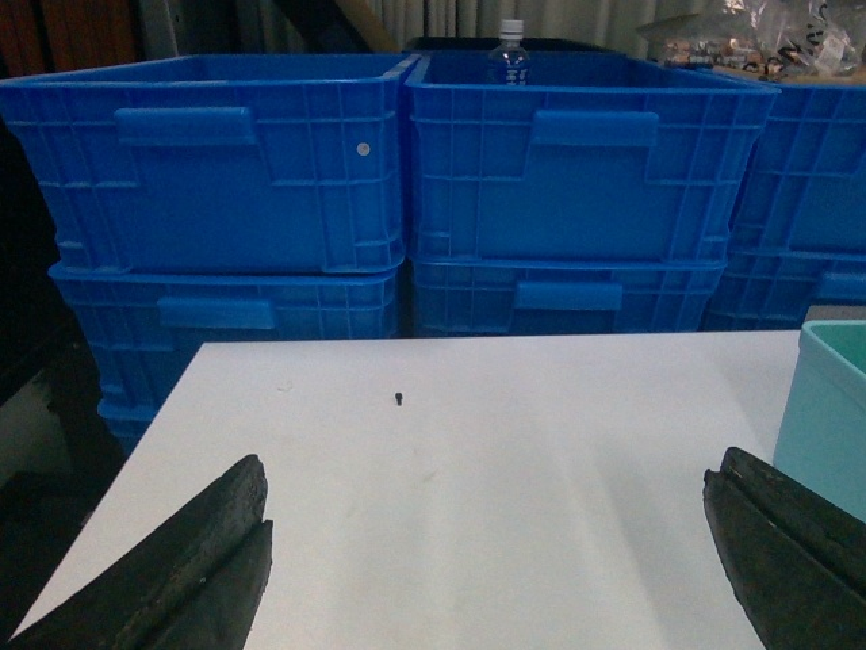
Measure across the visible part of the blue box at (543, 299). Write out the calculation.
Actual span ≈ 29.1 cm
Edge pixels: (414, 299), (705, 301)
Span in the image = sqrt((705 - 414)^2 + (301 - 299)^2) = 291 px
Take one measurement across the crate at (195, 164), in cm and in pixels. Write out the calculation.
Actual span ≈ 29.9 cm
Edge pixels: (31, 164), (399, 164)
Span in the image = 399 - 31 = 368 px
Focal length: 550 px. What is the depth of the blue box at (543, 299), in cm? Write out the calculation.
Distance = focal length * actual span / span in the image = 550 * 29.1 / 291 = 55.0 cm
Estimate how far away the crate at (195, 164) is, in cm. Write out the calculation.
Distance = focal length * actual span / span in the image = 550 * 29.9 / 368 = 44.7 cm
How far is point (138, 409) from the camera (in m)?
0.56
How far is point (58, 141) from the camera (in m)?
0.43
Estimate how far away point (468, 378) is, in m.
0.45
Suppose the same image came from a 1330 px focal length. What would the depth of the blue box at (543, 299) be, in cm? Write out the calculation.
Distance = focal length * actual span / span in the image = 1330 * 29.1 / 291 = 133.0 cm
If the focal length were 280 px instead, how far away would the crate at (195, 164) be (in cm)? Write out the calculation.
Distance = focal length * actual span / span in the image = 280 * 29.9 / 368 = 22.8 cm
